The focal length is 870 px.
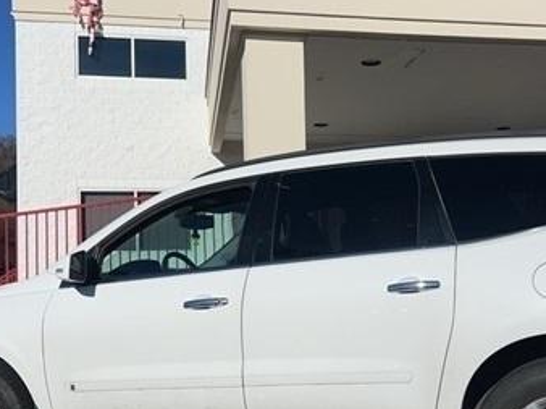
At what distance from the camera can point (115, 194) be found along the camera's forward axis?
1570cm

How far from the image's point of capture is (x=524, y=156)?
4.21m

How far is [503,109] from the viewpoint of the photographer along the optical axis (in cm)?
1513

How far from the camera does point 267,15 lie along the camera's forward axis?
9.08m

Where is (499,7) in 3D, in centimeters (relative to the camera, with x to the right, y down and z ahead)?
(252, -218, 969)

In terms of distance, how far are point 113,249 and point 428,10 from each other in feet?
19.2

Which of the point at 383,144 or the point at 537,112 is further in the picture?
the point at 537,112

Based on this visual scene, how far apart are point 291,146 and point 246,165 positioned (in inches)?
170

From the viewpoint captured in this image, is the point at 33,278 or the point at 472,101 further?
the point at 472,101

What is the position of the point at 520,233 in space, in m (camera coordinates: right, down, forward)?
(1.16, 0.13, 3.99)

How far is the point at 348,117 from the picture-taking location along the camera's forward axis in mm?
15721

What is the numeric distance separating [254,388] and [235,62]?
651 cm

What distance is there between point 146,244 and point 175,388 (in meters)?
0.88

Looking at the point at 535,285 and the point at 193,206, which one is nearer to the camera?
the point at 535,285

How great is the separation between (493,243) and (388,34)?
593 cm

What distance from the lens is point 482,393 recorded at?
13.2ft

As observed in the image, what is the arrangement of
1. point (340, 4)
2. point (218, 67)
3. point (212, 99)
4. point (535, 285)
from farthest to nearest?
point (212, 99) > point (218, 67) > point (340, 4) > point (535, 285)

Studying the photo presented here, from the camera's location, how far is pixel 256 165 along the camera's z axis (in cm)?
475

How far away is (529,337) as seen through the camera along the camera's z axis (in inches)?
150

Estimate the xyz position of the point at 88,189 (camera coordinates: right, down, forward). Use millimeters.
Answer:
(-3239, -238, 15684)

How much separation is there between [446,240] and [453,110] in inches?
454

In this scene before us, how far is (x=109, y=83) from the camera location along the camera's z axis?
1597 centimetres

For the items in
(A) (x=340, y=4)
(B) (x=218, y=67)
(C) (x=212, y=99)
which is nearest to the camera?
(A) (x=340, y=4)
